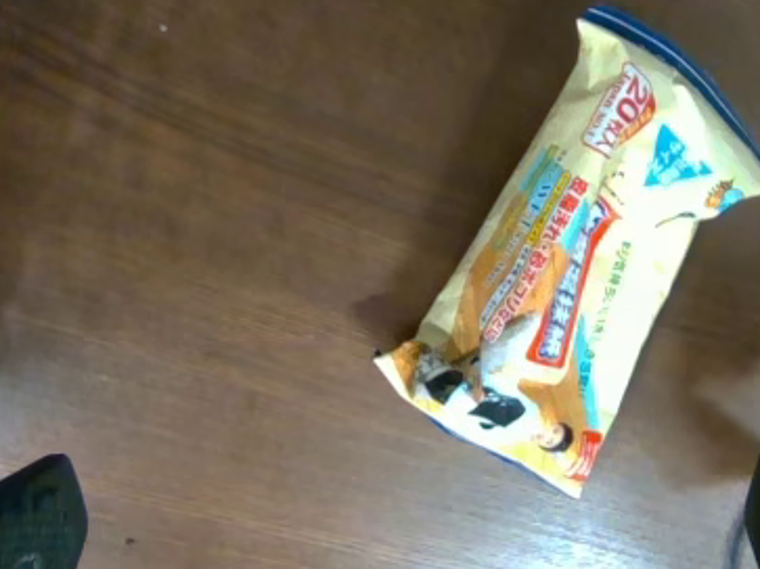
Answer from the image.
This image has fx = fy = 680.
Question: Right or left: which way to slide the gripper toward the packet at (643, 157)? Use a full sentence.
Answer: With the gripper as reference, the packet at (643, 157) sits to the right.

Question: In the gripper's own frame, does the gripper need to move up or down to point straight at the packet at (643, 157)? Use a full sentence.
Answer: For pointing at the packet at (643, 157), the required vertical shift in the end effector's frame is down.

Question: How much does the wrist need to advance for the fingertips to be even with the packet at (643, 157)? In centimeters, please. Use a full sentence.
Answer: Depth-wise, along the approach, the packet at (643, 157) lies in front of the fingers by 22.4 cm.

